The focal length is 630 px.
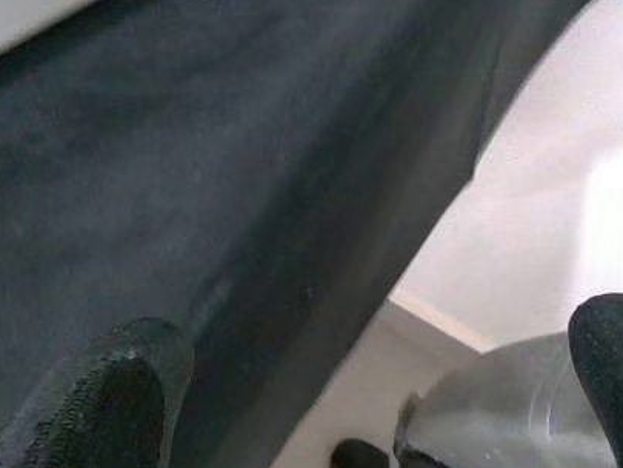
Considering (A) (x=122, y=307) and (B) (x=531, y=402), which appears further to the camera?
(B) (x=531, y=402)

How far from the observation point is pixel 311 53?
18.5 centimetres

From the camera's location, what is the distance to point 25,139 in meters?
0.169

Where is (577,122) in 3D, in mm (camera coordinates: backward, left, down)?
(-497, -216, -90)

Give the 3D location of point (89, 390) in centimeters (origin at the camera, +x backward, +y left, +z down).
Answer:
(-7.6, 2.7, 1.9)

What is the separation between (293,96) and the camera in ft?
0.572

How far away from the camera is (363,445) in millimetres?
804

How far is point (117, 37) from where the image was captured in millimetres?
193

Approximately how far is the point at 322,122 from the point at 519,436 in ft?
1.004

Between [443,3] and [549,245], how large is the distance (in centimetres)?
46.7

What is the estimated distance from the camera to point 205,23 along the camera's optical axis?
19.6cm

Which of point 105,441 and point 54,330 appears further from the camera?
point 54,330

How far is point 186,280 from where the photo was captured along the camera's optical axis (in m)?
0.142

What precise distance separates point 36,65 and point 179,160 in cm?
5.7

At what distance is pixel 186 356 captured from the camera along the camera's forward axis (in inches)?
3.96

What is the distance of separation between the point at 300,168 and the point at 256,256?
0.089ft

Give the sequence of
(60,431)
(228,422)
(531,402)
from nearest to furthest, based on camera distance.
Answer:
(60,431) → (228,422) → (531,402)

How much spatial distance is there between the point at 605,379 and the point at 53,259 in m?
0.124

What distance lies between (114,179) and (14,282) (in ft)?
0.117

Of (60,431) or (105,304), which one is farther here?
(105,304)

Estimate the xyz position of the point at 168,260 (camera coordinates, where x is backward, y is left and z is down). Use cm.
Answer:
(-14.7, 3.3, 0.7)

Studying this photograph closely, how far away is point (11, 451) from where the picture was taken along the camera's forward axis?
66 millimetres

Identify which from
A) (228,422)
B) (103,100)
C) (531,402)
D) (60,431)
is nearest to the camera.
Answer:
(60,431)
